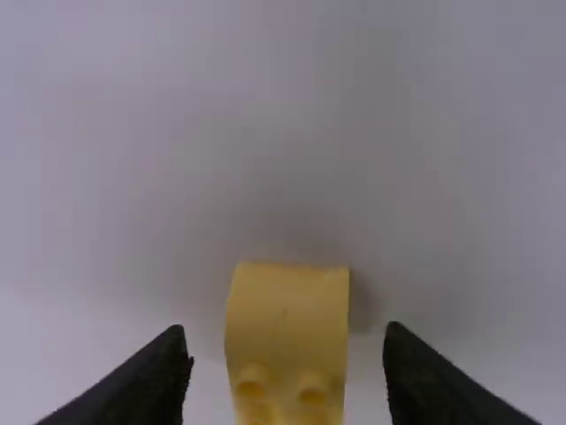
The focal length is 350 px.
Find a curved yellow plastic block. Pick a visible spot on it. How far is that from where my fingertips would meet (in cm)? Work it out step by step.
Where the fingertips would meet: pixel (286, 343), depth ~ 9.5 cm
Curved yellow plastic block: pixel (286, 343), depth ~ 8.0 cm
Forward = object depth - fingertip depth = 8.0 - 9.5 = -1.5 cm
Right of the fingertips ~ 0.0 cm
Down from the fingertips ~ -0.6 cm
Total distance = sqrt(forward**2 + right**2 + down**2) = sqrt((-1.5)**2 + 0.0**2 + (-0.6)**2) = 1.6 cm
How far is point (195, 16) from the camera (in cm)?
7.7
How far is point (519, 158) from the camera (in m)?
0.078
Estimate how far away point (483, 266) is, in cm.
9.1
